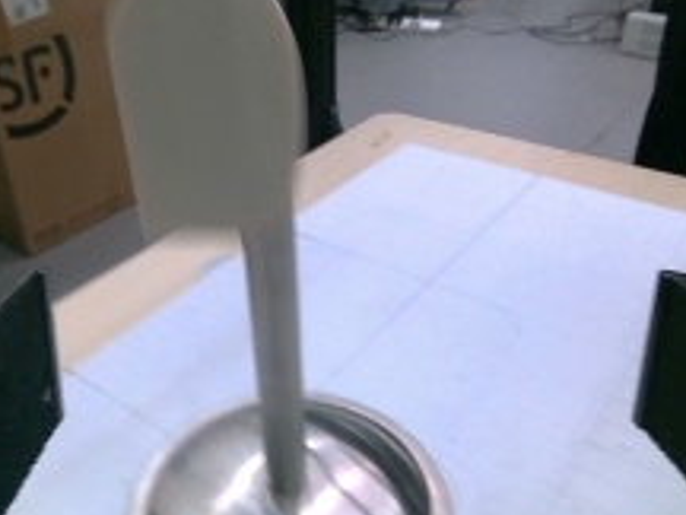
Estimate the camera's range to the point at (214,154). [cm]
About 19.4 centimeters
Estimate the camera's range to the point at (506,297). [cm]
About 46.9 centimeters
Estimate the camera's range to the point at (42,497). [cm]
About 32.1 centimeters
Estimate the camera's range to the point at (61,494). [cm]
About 32.4 centimeters
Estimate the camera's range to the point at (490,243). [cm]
About 52.7 centimeters
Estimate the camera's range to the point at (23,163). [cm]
About 159.9 centimeters
